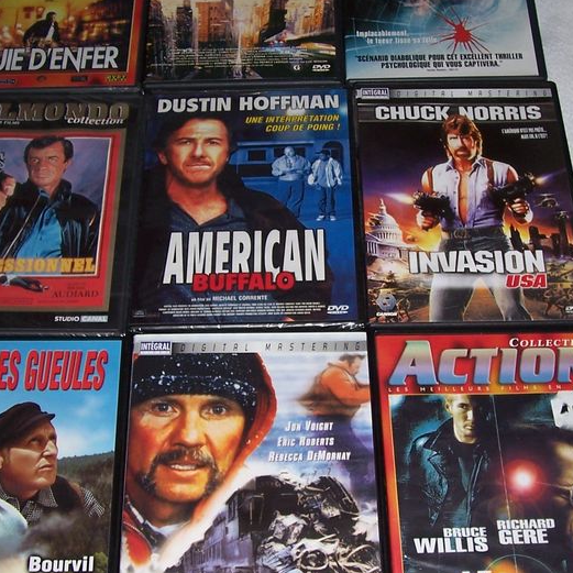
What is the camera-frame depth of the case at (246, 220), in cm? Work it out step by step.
Edges: (246, 88), (246, 324)
Actual size parallel to the image plane ≈ 15.1 cm
Size in pixels = 324 - 88 = 236 px
Focal length ≈ 1080 px
Distance = focal length × actual size / size in pixels = 1080 × 15.1 / 236 = 69.1 cm
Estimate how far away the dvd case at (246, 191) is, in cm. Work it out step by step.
Edges: (246, 88), (246, 324)
Actual size parallel to the image plane ≈ 15.1 cm
Size in pixels = 324 - 88 = 236 px
Distance = focal length × actual size / size in pixels = 1080 × 15.1 / 236 = 69.1 cm
